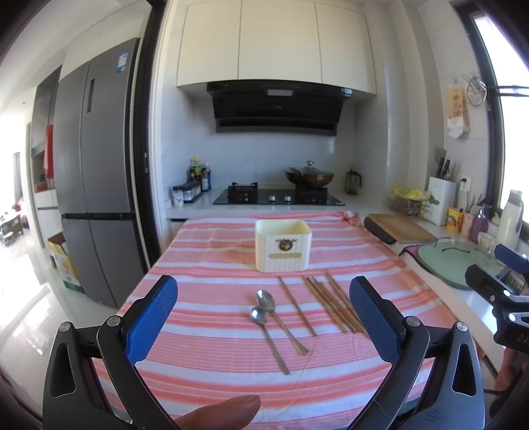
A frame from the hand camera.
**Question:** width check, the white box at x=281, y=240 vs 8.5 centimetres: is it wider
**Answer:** yes

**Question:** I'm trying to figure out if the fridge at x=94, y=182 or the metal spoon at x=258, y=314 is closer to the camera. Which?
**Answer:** the metal spoon

